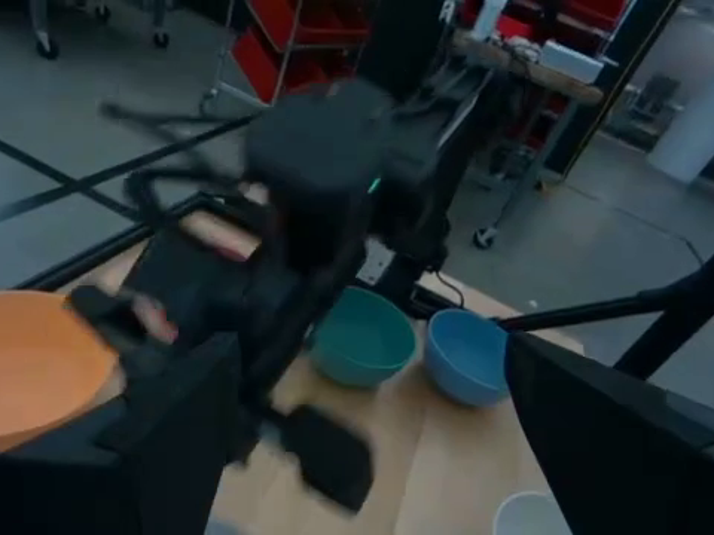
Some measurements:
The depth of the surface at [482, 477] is 0.575 m.
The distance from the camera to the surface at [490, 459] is 0.601 m.
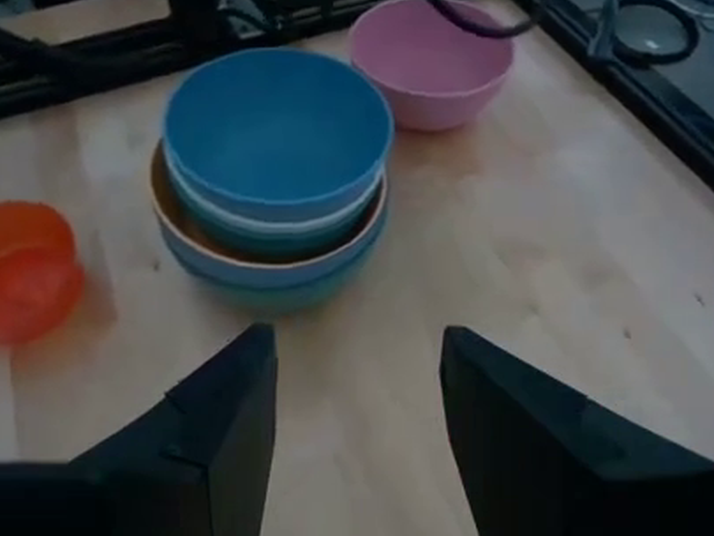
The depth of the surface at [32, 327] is 0.405 m.
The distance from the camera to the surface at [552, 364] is 0.435 m.
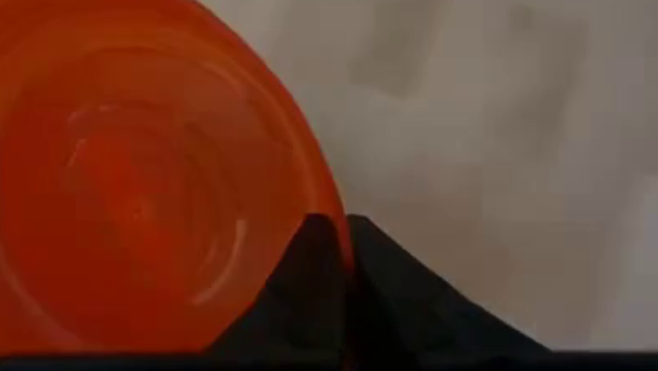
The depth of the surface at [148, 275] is 0.136 m.
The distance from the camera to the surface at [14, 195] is 0.130 m.
